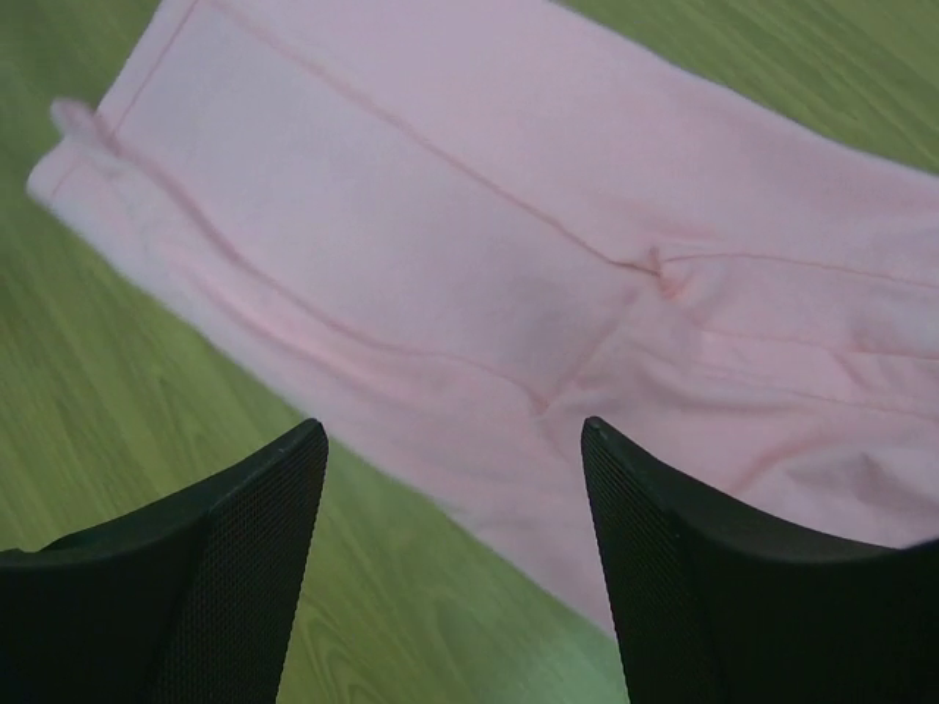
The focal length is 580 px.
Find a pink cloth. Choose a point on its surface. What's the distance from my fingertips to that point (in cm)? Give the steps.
Where the fingertips would meet: pixel (450, 431), depth ≈ 14.9 cm
Pink cloth: pixel (477, 228), depth ≈ 30.9 cm
Ahead = object depth - fingertip depth = 30.9 - 14.9 = 16.0 cm
Right of the fingertips ≈ 0.8 cm
Down from the fingertips ≈ -8.8 cm
Total distance = sqrt(ahead^2 + right^2 + down^2) = sqrt(16.0^2 + 0.8^2 + (-8.8)^2) = 18.3 cm
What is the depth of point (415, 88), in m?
0.327
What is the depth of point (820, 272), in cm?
26.2
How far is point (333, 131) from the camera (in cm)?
34.0
